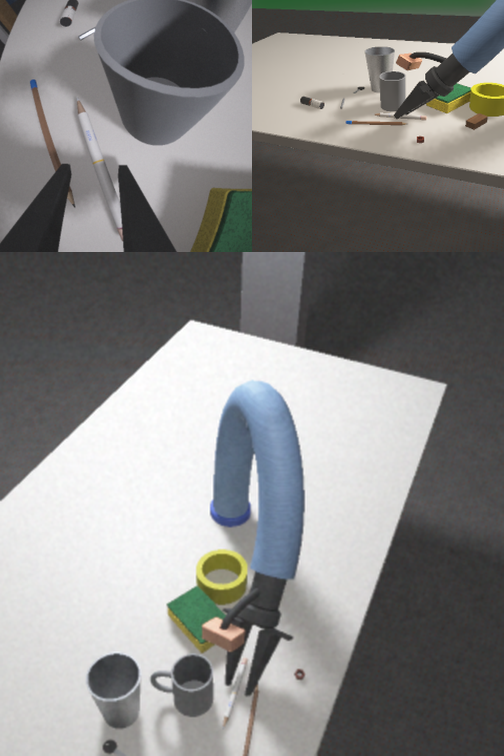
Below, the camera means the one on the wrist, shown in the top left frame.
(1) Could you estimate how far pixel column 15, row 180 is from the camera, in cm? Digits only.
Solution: 11.9
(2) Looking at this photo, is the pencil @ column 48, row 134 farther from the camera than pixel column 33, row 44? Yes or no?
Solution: No.
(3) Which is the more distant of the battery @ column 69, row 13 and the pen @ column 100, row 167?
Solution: battery
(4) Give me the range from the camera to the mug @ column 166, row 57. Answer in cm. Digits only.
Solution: 10.7
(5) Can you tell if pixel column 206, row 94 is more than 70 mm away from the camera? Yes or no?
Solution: No.
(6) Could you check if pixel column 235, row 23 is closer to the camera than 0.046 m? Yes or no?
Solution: No.
